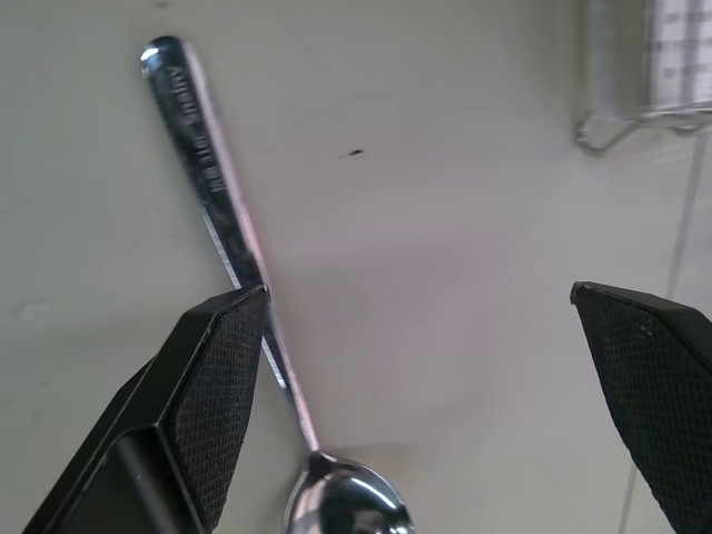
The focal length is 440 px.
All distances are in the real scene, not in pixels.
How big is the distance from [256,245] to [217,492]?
68 mm

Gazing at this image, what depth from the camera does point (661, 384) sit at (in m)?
0.071

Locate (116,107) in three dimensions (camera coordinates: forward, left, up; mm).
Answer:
(102, 55, 37)

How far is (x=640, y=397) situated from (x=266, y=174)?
0.099 meters

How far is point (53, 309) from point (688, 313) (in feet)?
0.432

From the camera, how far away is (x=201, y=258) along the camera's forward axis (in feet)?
0.381

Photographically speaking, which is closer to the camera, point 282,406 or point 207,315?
point 207,315

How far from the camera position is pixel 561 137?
0.169 metres

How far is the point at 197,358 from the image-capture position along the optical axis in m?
0.067

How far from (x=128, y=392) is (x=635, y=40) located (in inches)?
6.76

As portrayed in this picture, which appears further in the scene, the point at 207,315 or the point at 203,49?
the point at 203,49

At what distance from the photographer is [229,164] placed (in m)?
0.115

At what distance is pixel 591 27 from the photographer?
151 millimetres

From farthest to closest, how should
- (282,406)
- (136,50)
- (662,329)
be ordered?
(282,406), (136,50), (662,329)

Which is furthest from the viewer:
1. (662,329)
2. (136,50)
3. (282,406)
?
(282,406)

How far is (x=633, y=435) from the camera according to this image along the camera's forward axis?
79 mm

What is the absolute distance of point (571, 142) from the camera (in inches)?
6.76

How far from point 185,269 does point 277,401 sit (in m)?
0.049

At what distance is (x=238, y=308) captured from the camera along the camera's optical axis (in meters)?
0.084

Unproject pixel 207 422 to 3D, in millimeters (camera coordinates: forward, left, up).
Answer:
(68, 22, -24)

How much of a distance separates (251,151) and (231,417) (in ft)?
0.230

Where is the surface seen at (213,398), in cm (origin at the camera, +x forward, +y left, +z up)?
(7.0, 2.2, -2.1)

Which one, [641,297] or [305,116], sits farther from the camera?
[305,116]
